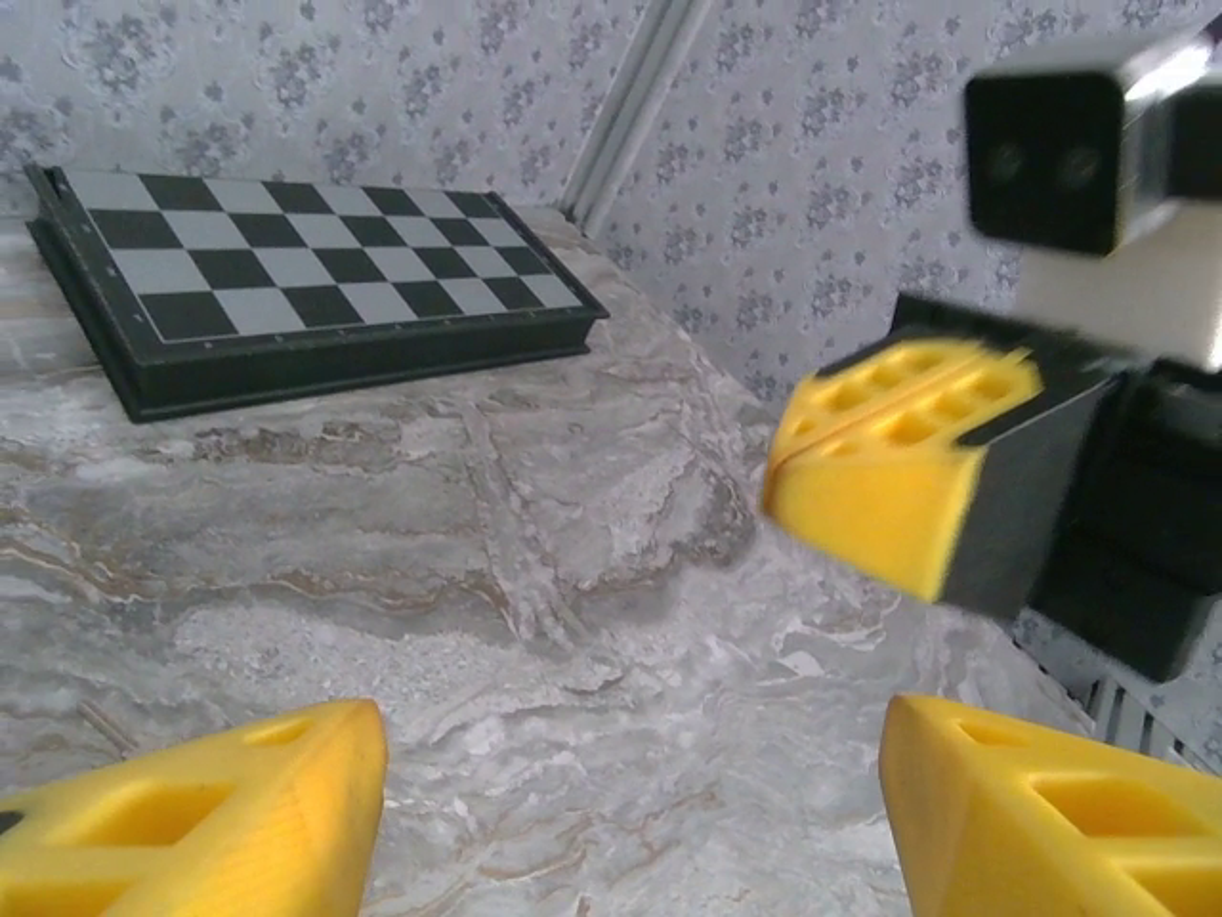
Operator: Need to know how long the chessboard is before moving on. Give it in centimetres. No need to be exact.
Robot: About 35cm, I think.
